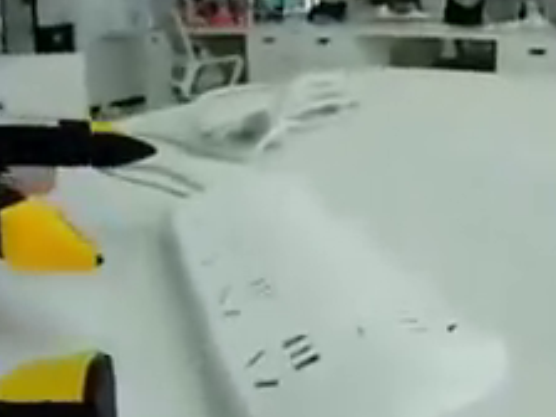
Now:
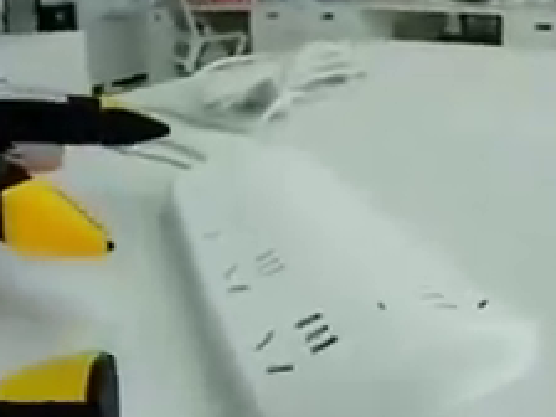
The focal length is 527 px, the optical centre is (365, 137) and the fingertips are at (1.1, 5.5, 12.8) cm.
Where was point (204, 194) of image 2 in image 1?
[202, 224]
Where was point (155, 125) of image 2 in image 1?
[146, 147]
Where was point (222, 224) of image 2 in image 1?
[217, 251]
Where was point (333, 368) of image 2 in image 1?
[316, 383]
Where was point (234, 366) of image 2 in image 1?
[229, 384]
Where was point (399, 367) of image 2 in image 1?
[377, 383]
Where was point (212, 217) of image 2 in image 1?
[208, 245]
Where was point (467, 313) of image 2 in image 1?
[440, 336]
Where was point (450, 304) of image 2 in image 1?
[423, 328]
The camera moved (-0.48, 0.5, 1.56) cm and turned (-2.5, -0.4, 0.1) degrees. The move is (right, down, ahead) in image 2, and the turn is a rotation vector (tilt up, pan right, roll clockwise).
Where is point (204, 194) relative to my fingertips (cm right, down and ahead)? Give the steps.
Same point in image 1: (202, 224)
Lens distortion: small
Without the rotation = (202, 224) rotated by (2.5, 0.4, -0.1) degrees = (207, 201)
Parallax in y = 201 − 194 = 7 px, too small to triangulate
Depth by eye ≈ 26.9 cm
Right of the camera ≈ -8.5 cm
Down from the camera ≈ 3.1 cm
Offset = (right, down, depth) − fingertips = (-8.5, 3.1, 26.9) − (1.1, 5.5, 12.8) = (-9.6, -2.4, 14.1) cm
Would the fingertips close on that exact spot? no
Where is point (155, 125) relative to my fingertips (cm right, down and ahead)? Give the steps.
Same point in image 1: (146, 147)
Lens distortion: too large to triangulate
Depth by eye ≈ 31.1 cm
Right of the camera ≈ -13.1 cm
Down from the camera ≈ -0.7 cm
Offset = (right, down, depth) − fingertips = (-13.1, -0.7, 31.1) − (1.1, 5.5, 12.8) = (-14.2, -6.2, 18.3) cm
Would the fingertips close on that exact spot? no
